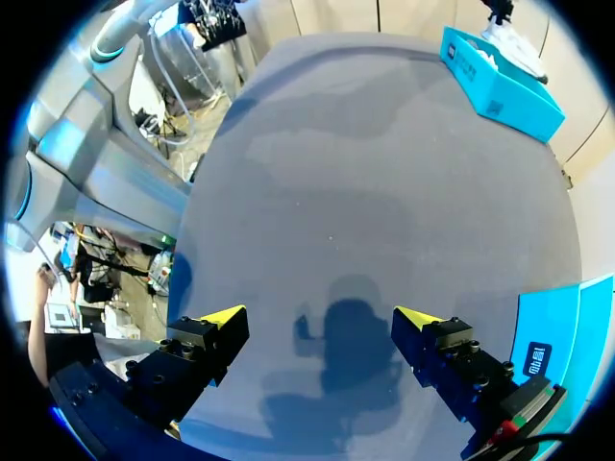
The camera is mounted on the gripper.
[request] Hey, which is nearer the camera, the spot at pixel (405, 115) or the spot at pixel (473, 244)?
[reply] The spot at pixel (473, 244)
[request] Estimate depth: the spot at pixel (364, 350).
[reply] ~0.237m
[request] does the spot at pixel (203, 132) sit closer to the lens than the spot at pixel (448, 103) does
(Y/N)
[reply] N
